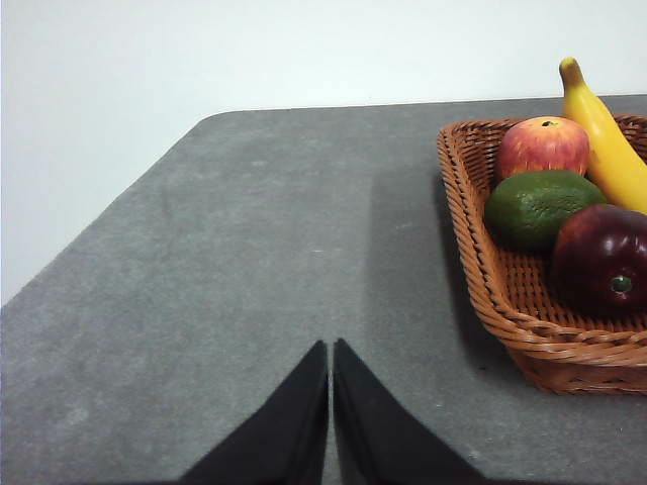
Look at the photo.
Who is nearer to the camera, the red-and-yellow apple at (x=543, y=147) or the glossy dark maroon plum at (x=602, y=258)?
glossy dark maroon plum

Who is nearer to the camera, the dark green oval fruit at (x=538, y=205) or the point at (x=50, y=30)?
dark green oval fruit at (x=538, y=205)

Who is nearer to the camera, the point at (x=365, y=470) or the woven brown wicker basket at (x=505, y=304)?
point at (x=365, y=470)

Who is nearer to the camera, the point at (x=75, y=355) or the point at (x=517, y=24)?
point at (x=75, y=355)

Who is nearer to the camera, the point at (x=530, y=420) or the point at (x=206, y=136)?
point at (x=530, y=420)

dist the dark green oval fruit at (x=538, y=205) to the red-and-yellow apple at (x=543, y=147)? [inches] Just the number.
2.6

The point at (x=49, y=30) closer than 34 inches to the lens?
yep

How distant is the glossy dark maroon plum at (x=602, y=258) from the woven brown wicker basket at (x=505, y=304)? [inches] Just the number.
3.0

